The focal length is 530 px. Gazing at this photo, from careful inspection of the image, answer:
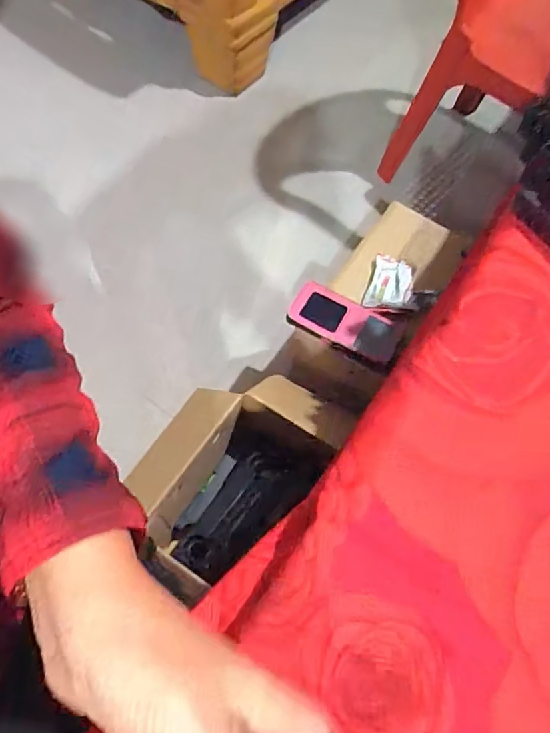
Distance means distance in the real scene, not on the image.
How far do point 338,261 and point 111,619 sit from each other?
103.9cm

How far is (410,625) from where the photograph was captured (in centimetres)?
32.2

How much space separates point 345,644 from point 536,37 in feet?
3.78

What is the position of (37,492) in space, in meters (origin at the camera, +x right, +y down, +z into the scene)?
(-0.103, 0.055, 0.228)

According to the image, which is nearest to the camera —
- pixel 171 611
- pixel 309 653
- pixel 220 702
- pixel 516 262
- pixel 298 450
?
pixel 220 702

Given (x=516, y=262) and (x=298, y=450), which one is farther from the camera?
(x=298, y=450)

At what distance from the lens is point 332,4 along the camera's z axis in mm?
1932

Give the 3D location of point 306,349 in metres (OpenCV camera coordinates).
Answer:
(0.049, -0.026, 0.820)

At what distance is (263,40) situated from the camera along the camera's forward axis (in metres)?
1.57

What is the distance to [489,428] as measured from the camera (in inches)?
15.69

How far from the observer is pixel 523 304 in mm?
453

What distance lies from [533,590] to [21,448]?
324mm

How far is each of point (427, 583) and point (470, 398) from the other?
146mm

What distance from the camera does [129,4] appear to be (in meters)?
1.45

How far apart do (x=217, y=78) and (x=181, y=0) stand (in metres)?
0.20

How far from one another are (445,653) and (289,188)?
1208 mm

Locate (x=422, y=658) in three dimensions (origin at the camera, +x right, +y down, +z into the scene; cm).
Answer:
(8.9, 17.6, 31.7)

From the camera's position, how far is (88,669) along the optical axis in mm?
190

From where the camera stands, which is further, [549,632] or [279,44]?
[279,44]

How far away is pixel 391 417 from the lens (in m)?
0.41

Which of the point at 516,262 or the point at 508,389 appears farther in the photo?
the point at 516,262

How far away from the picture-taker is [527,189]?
19.95 inches

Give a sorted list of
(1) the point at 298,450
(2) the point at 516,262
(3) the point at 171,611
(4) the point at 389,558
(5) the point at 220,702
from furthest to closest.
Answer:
(1) the point at 298,450
(2) the point at 516,262
(4) the point at 389,558
(3) the point at 171,611
(5) the point at 220,702
